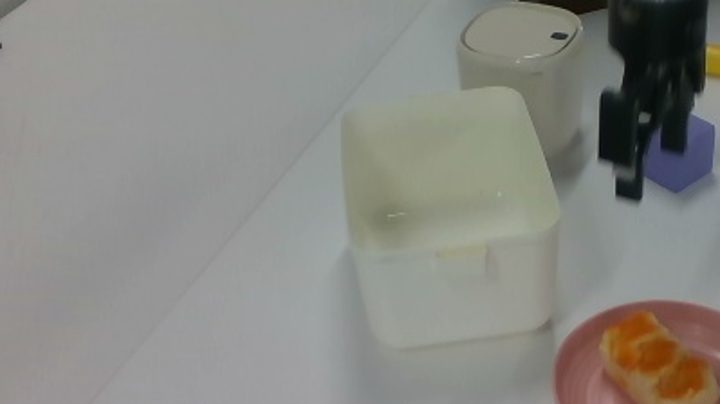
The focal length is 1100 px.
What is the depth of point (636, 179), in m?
0.860
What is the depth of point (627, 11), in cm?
80.5
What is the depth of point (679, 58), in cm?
81.4
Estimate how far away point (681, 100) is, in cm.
89.7
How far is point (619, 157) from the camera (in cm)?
82.8
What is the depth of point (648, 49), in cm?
81.0
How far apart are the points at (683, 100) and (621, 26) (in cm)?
11.3
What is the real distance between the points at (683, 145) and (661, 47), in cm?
14.3
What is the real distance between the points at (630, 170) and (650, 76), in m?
0.076
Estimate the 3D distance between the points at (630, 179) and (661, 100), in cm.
6.6
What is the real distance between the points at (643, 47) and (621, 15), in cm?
2.9
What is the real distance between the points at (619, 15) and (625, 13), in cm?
0.8
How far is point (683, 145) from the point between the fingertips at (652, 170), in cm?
4.1
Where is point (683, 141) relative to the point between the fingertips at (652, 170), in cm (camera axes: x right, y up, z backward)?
2.9, 2.4, -1.8
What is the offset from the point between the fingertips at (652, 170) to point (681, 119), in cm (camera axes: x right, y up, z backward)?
2.6, 4.2, -0.9
